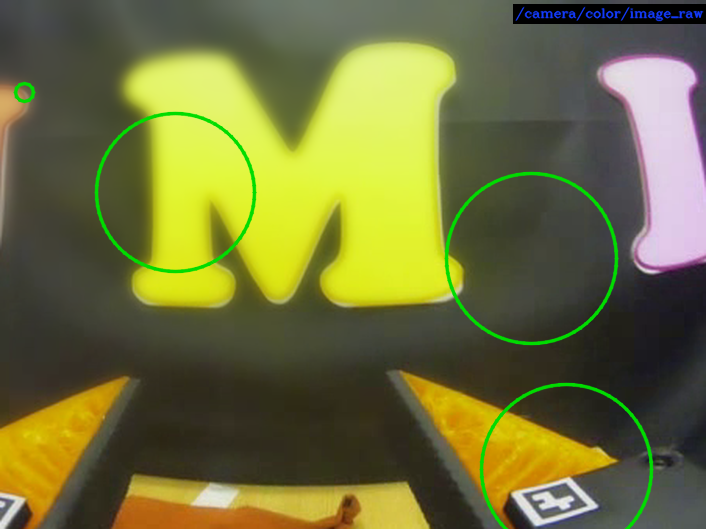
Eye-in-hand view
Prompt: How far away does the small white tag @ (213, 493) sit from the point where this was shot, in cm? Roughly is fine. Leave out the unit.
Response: 63

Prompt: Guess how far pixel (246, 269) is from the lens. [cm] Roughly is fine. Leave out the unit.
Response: 50

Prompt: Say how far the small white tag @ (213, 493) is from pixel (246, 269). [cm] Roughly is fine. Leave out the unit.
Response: 41

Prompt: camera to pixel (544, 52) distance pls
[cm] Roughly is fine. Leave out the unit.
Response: 51

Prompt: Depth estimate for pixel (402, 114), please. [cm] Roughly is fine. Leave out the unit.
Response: 49

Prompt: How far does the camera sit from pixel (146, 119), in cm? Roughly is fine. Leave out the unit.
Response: 47

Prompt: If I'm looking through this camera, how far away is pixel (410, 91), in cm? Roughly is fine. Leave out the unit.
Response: 49

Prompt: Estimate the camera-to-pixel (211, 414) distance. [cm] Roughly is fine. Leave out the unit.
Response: 55

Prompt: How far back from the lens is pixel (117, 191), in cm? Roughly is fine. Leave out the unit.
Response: 48

